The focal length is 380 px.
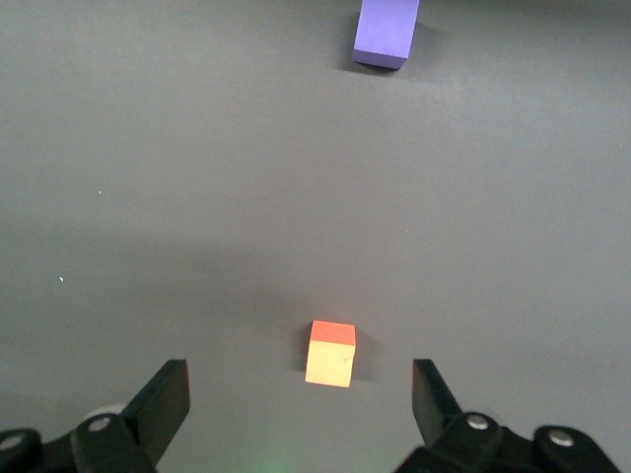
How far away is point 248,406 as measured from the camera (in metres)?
0.588

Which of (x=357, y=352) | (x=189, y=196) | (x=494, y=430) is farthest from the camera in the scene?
(x=357, y=352)

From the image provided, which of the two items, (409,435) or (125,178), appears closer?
(125,178)

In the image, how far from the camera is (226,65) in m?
0.485

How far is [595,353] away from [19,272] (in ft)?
2.779

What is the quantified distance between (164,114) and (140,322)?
305 mm

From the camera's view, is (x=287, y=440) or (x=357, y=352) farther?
(x=287, y=440)

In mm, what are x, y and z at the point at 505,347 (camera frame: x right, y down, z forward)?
(268, 157, 543)

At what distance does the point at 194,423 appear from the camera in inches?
23.66

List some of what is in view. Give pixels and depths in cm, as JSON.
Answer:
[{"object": "purple block", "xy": [385, 33], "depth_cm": 41.2}, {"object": "orange block", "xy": [331, 353], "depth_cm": 49.8}]

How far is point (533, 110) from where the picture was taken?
1.554 ft

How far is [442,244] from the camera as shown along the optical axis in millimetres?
517

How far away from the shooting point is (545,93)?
1.538 feet

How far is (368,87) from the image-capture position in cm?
48.0

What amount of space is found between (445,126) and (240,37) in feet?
0.927

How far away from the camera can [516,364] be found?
1.795 ft

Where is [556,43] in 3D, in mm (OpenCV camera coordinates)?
(288, -235, 457)

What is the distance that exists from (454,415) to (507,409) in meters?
0.550
